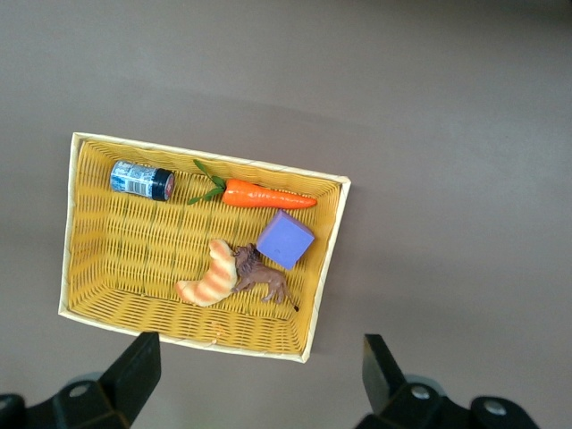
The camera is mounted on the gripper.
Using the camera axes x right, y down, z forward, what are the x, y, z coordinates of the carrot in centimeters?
(-2.9, -3.0, 53.0)
